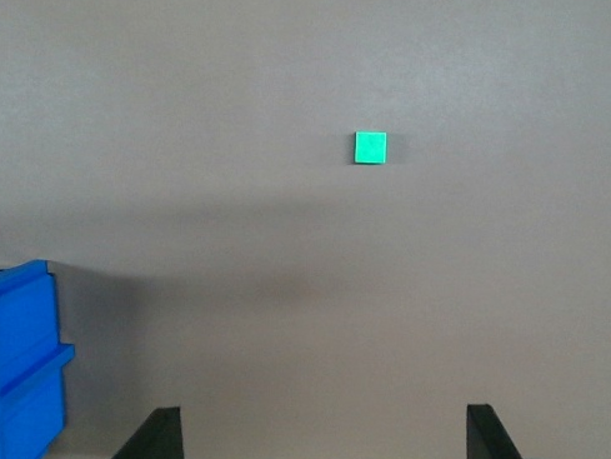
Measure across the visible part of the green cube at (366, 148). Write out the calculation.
Real size ≈ 3.6 cm
Edges: (355, 148), (386, 148)
Size in pixels = 386 − 355 = 31 px
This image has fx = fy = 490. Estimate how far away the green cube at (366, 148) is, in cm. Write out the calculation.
Depth = focal length × real size / size in pixels = 490 × 3.6 / 31 = 56.9 cm
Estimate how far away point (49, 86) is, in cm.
57.6
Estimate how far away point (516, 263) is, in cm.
61.8
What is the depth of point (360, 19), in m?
0.556
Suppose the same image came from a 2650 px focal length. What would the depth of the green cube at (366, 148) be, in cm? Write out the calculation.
Depth = focal length × real size / size in pixels = 2650 × 3.6 / 31 = 307.7 cm
